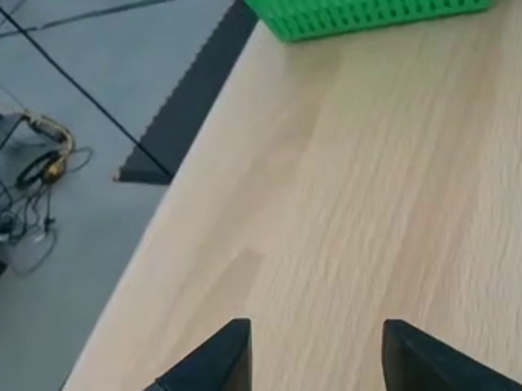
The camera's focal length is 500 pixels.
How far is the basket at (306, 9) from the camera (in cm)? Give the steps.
Real size ~ 12.2 cm
Edge pixels: (255, 11), (472, 11)
Apparent size = 472 - 255 = 217 px
Depth = focal length * real size / apparent size = 500 * 12.2 / 217 = 28.1 cm
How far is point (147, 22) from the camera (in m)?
3.175
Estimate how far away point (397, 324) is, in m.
0.102
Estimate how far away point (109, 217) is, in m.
2.174
